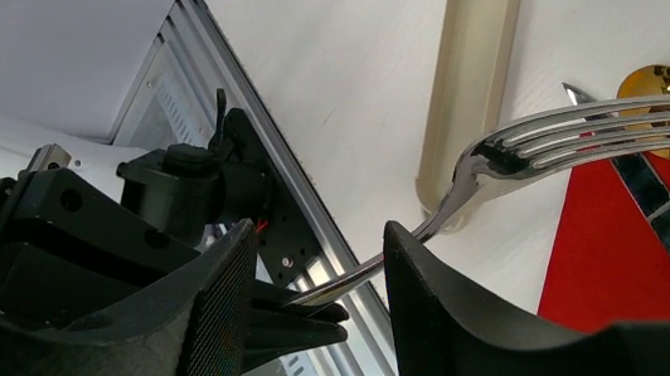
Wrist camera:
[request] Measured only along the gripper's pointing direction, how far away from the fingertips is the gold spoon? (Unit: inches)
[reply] about 4.9 in
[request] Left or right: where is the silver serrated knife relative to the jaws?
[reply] right
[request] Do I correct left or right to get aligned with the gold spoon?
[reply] right
